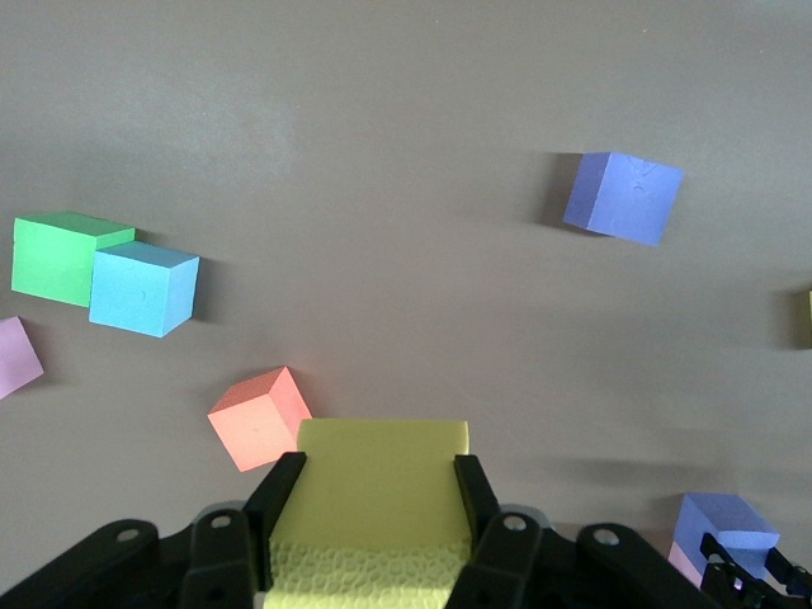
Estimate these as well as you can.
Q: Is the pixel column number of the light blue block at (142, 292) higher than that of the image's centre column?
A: no
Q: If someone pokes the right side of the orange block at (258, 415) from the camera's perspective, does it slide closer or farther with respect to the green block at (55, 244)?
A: closer
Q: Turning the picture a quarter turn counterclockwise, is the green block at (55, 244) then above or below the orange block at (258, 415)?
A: below
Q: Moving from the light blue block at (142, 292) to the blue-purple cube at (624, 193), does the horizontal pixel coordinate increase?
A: yes
